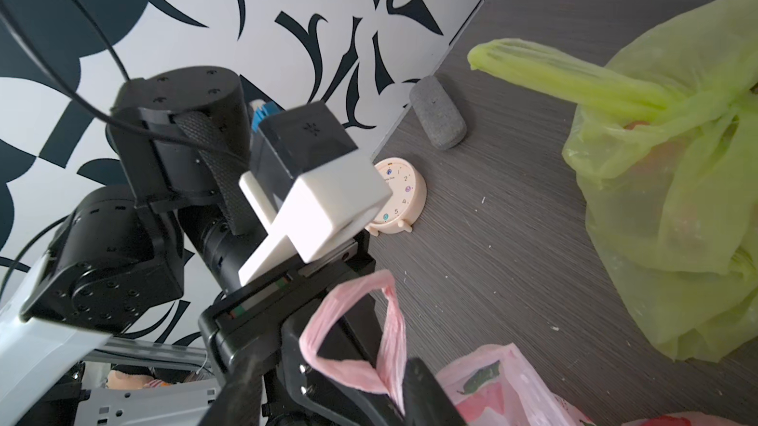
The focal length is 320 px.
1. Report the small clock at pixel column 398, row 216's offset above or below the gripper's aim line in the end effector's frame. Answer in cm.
18.7 cm down
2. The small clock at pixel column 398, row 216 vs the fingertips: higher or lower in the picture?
higher
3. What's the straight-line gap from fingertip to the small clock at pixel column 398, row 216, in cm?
44.4 cm
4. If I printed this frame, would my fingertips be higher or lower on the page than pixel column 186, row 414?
higher
